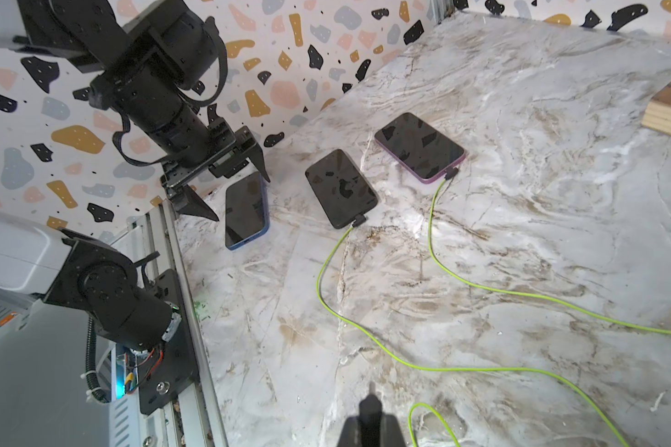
Query: Is the width of the purple-edged phone seen at 422,148 above 1 inch?
A: Yes
B: No
Result: A
Query: What's the length of the vector from the purple-edged phone seen at 422,148 to the blue-edged phone seen at 247,222?
A: 23.9 inches
B: 5.2 inches
C: 11.2 inches
Result: C
Query: Say the depth of the blue-edged phone seen at 247,222.
A: 18.9 inches
B: 40.4 inches
Result: A
